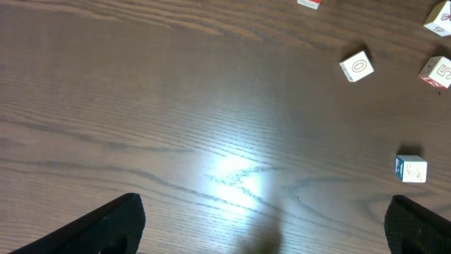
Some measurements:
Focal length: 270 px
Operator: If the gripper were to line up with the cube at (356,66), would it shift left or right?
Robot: right
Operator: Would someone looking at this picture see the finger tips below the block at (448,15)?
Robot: yes
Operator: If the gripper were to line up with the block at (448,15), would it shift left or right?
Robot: right
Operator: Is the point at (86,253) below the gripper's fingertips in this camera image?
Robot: yes
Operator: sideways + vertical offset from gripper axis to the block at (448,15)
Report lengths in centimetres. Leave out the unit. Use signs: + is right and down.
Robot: 23.1, -4.0
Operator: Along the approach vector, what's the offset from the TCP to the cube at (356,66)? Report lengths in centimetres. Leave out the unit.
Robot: 26.5
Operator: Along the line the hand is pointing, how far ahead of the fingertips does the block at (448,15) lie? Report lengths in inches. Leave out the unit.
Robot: 10.8
